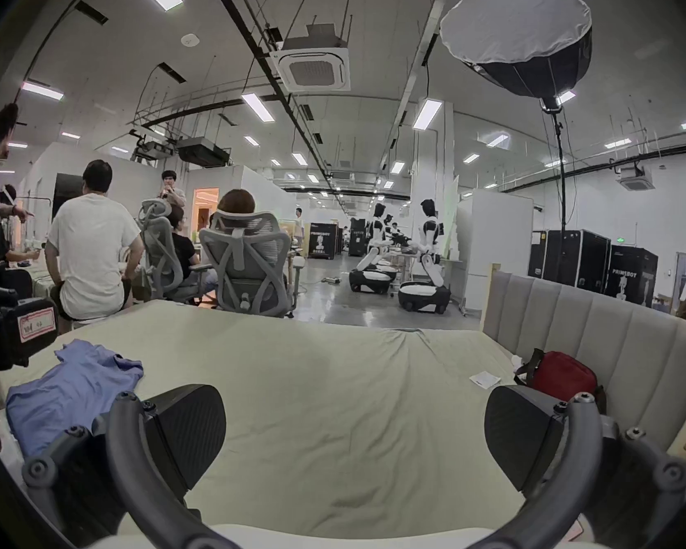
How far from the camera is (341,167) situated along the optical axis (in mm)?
7765

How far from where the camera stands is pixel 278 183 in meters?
7.58

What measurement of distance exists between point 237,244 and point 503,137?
8017 millimetres

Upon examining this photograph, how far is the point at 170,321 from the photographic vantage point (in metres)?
0.93

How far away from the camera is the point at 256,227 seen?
1.15 m

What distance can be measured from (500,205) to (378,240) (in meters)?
1.97

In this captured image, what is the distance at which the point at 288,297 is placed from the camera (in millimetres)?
1504

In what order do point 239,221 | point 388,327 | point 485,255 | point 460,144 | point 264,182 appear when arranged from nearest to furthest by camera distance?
point 239,221 → point 388,327 → point 485,255 → point 460,144 → point 264,182

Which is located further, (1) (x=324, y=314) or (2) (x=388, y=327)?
(1) (x=324, y=314)

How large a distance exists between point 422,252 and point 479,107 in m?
5.15

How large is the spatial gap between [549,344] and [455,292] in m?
2.94

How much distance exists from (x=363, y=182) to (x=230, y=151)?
4.71 m

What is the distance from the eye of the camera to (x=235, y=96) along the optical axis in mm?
4449

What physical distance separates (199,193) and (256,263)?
717.8cm

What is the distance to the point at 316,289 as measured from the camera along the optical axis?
159.74 inches

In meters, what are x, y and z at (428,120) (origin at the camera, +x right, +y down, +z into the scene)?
(1.622, -3.018, 3.711)

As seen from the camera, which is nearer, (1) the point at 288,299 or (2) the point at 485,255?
(1) the point at 288,299

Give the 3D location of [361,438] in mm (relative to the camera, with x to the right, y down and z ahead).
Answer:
(36, 371, 446)

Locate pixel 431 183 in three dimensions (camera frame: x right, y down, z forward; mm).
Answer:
(2288, -2382, 5480)

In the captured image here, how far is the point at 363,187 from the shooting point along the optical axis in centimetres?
780.8

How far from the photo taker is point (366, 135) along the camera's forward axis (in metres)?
6.84

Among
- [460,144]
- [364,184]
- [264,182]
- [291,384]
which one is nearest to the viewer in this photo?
[291,384]
